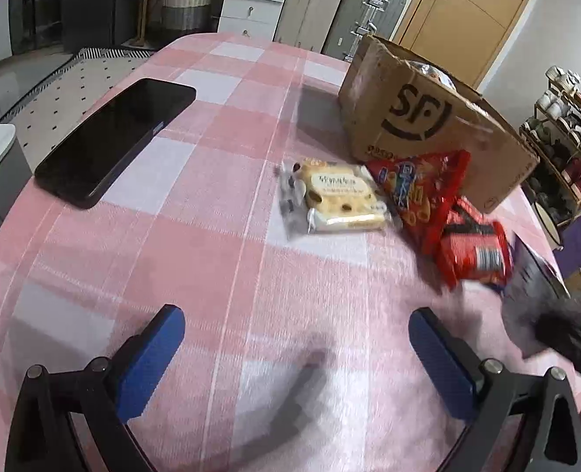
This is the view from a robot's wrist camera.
Of point (279, 81) and point (330, 343), the one farther from the camera is point (279, 81).
Of the pair point (335, 120) and point (457, 99), the one farther out is point (335, 120).
Taking depth into account, point (279, 81) and point (335, 120) are 4in apart.
